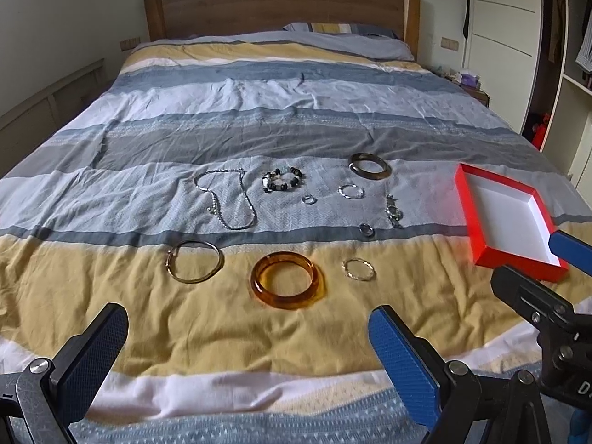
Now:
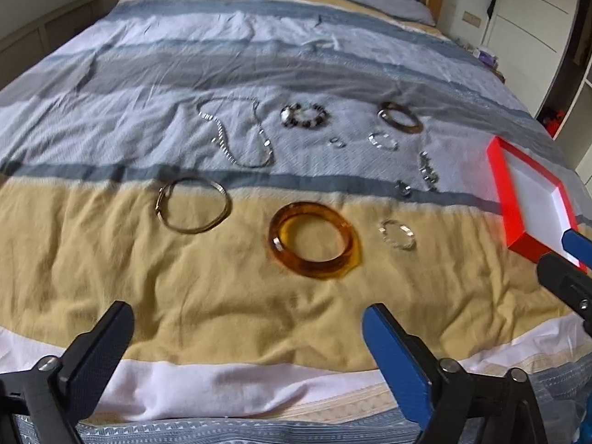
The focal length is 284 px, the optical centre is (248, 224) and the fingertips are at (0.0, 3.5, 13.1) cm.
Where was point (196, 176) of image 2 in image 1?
[196, 239]
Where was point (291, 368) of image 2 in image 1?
[269, 375]
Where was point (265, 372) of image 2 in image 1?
[249, 377]
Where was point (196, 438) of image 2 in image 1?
[196, 424]
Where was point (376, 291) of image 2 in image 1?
[336, 315]
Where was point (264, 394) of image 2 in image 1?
[249, 395]
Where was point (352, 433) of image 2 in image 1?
[312, 422]
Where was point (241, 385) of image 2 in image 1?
[232, 387]
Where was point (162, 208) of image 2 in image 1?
[171, 265]
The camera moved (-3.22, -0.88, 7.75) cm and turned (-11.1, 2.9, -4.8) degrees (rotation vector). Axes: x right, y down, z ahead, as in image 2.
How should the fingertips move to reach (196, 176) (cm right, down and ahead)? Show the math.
In image 1: (196, 239)
Lens distortion: small
With the camera's turn undone = (196, 239) rotated by (11.1, -2.9, 4.8) degrees = (182, 178)
Parallax in x = 182 - 196 = -14 px
Pixels from centre = 182 - 248 = -66 px
Depth = (focal length * move right - pixels from centre * move ahead) / parallax = (284 * (-3.22) - (-66) * 7.75) / (-14) = (-914.48 - (-511.5)) / (-14) = -402.98 / (-14) = 28.8 cm
Right of the camera ≈ -5.3 cm
Down from the camera ≈ -5.0 cm
Offset = (right, down, depth) - fingertips = (-5.3, -5.0, 28.8) - (0.0, 3.5, 13.1) = (-5.3, -8.5, 15.7) cm
If I closed now, would that point be between the fingertips? no
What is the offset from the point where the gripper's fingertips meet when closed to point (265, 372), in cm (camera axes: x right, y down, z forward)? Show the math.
In image 1: (249, 377)
Lens distortion: too large to triangulate
Depth ≈ 17.1 cm
Right of the camera ≈ 1.2 cm
Down from the camera ≈ 9.9 cm
Offset = (right, down, depth) - fingertips = (1.2, 9.9, 17.1) - (0.0, 3.5, 13.1) = (1.2, 6.4, 4.0) cm
If I closed now, would that point be between the fingertips? no
